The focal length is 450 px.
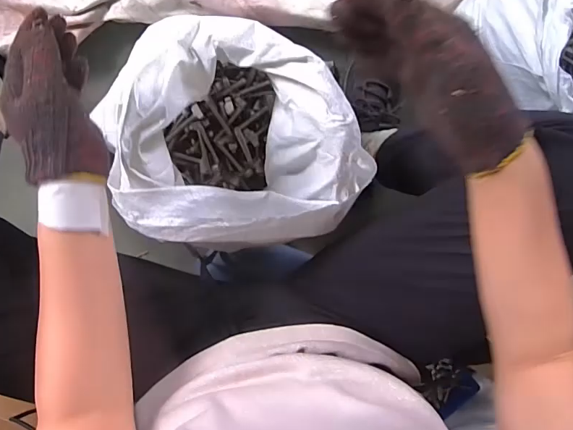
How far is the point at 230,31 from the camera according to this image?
15.01 inches

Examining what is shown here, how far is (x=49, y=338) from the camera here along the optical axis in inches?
10.85

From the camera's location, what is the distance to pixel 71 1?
0.504 meters

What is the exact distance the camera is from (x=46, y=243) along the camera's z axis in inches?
10.80

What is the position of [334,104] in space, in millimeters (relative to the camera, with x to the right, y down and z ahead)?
(43, -94, 376)

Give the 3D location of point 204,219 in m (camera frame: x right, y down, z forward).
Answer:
(-0.076, 0.004, 0.410)

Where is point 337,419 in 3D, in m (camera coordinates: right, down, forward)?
(0.038, 0.135, 0.271)

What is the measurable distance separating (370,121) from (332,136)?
19.6 cm

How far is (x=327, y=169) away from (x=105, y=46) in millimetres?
374

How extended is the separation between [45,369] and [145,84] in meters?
0.272

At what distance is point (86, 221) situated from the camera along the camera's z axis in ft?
0.923

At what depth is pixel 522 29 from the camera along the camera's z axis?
46.9 centimetres

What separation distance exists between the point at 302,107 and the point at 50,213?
0.778ft

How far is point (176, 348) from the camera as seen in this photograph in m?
0.370

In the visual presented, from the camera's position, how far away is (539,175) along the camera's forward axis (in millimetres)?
248

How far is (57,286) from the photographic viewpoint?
0.276 m
